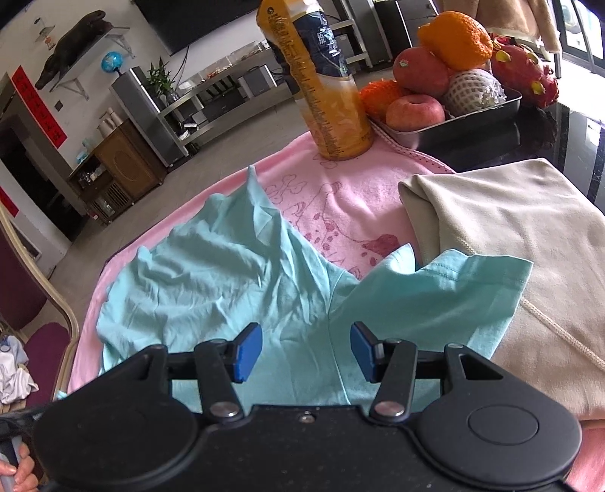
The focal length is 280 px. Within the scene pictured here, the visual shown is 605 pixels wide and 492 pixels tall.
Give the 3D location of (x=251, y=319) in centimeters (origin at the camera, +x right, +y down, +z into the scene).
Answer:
(-5.4, 5.5, 26.5)

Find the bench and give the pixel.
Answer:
(548,125)

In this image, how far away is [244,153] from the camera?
1.618 metres

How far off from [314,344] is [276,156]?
0.347m

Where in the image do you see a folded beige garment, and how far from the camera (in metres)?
(511, 235), 0.178 metres

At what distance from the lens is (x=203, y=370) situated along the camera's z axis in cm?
7.3

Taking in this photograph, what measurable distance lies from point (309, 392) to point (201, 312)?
0.544ft

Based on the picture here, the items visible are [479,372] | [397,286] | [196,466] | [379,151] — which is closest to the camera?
[196,466]

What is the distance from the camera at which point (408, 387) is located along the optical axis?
0.065 metres

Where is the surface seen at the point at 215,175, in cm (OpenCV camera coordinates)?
(-56.3, -52.6, 159.3)

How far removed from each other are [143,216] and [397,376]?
2.112 meters

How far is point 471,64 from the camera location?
0.267 metres

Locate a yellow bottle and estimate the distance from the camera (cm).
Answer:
(329,87), 30.4 cm

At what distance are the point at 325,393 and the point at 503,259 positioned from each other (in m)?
0.154

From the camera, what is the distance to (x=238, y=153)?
1.673m

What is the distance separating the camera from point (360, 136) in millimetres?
361

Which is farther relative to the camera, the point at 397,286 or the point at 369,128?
the point at 369,128

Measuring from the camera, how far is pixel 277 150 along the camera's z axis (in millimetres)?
1449

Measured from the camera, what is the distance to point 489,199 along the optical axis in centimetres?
21.9
